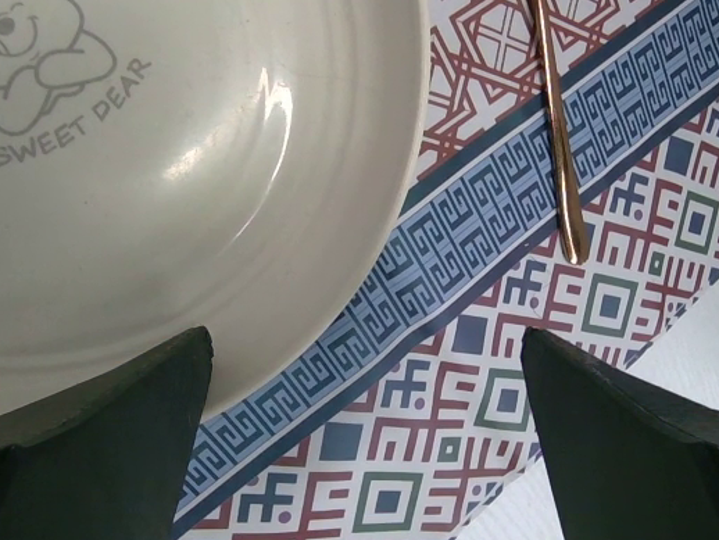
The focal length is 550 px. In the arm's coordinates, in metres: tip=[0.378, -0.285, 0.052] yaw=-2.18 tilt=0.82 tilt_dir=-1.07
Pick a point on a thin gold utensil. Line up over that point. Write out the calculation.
Thin gold utensil: at (572, 231)
Going straight down, the gripper lands at: (323, 314)
Gap right in the image ≈ 0.105 m
Gap up in the image ≈ 0.023 m
Image right, in the arm's axes = (cos(yaw), sin(yaw)) = (cos(-2.18), sin(-2.18)) = (-0.572, -0.820)
Image up, in the arm's axes = (-sin(yaw), cos(yaw)) = (0.820, -0.572)
Move = gap right * image right + gap up * image up = 0.105 * (-0.572, -0.820) + 0.023 * (0.820, -0.572) = (-0.041, -0.099) m
Goal = tip + move = (0.378, -0.285) + (-0.041, -0.099) = (0.337, -0.384) m
Length of the move = sqrt((-0.041)^2 + (-0.099)^2) = 0.107 m
Lined up to begin with (within 0.02 m)? 0.107 >= 0.02, so no
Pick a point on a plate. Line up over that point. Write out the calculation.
Plate: at (171, 124)
Going straight down, the gripper lands at: (323, 314)
Gap right in the image ≈ -0.044 m
Gap up in the image ≈ 0.058 m
Image right, in the arm's axes = (cos(yaw), sin(yaw)) = (cos(-2.18), sin(-2.18)) = (-0.572, -0.820)
Image up, in the arm's axes = (-sin(yaw), cos(yaw)) = (0.820, -0.572)
Move = gap right * image right + gap up * image up = -0.044 * (-0.572, -0.820) + 0.058 * (0.820, -0.572) = (0.073, 0.003) m
Goal = tip + move = (0.378, -0.285) + (0.073, 0.003) = (0.451, -0.282) m
Length of the move = sqrt(0.073^2 + 0.003^2) = 0.073 m
Lined up to begin with (within 0.02 m)? 0.073 >= 0.02, so no
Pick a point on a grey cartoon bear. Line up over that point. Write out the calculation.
Grey cartoon bear: at (11, 36)
Going straight down, the gripper lands at: (323, 314)
Gap right in the image ≈ -0.080 m
Gap up in the image ≈ 0.077 m
Image right, in the arm's axes = (cos(yaw), sin(yaw)) = (cos(-2.18), sin(-2.18)) = (-0.572, -0.820)
Image up, in the arm's axes = (-sin(yaw), cos(yaw)) = (0.820, -0.572)
Move = gap right * image right + gap up * image up = -0.080 * (-0.572, -0.820) + 0.077 * (0.820, -0.572) = (0.109, 0.022) m
Goal = tip + move = (0.378, -0.285) + (0.109, 0.022) = (0.487, -0.263) m
Length of the move = sqrt(0.109^2 + 0.022^2) = 0.111 m
Lined up to begin with (within 0.02 m)? 0.111 >= 0.02, so no
